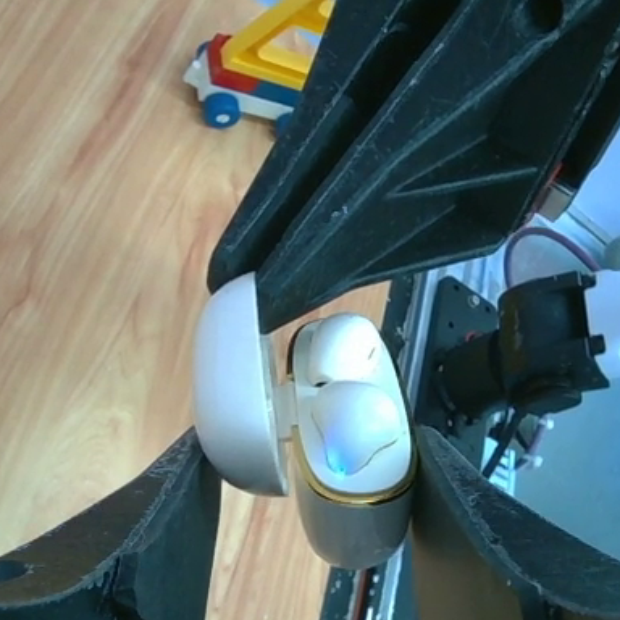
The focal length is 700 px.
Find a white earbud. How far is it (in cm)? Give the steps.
Position in the image: (352, 412)
Edges: (321, 439), (395, 402)
Apparent size = sqrt((395 - 321)^2 + (439 - 402)^2) = 83 px
True size ≈ 1.5 cm
Distance from the camera = focal length * true size / apparent size = 700 * 1.5 / 83 = 12.7 cm
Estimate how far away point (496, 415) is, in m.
0.619
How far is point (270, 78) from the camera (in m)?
0.504
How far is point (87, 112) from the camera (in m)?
0.469
